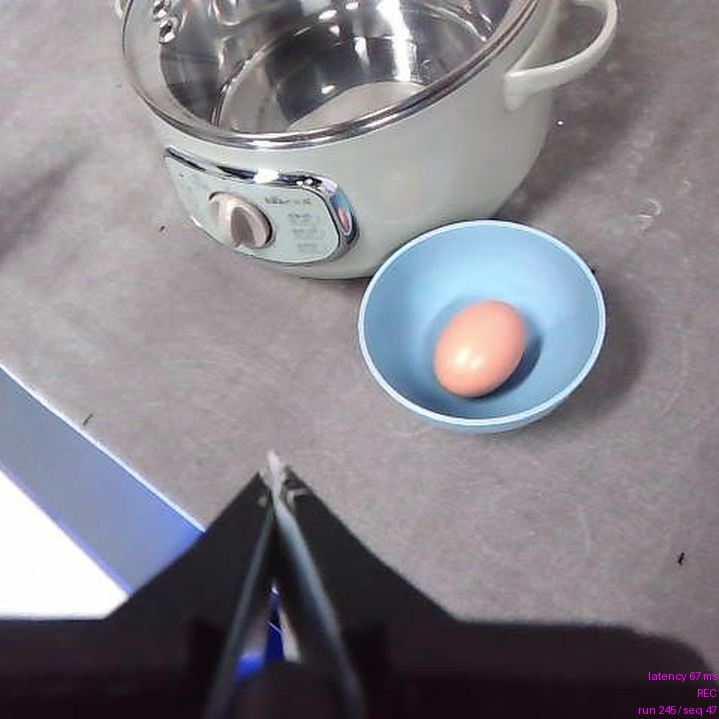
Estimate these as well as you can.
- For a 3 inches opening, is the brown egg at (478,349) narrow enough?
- Yes
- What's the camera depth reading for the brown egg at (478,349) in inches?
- 14 inches
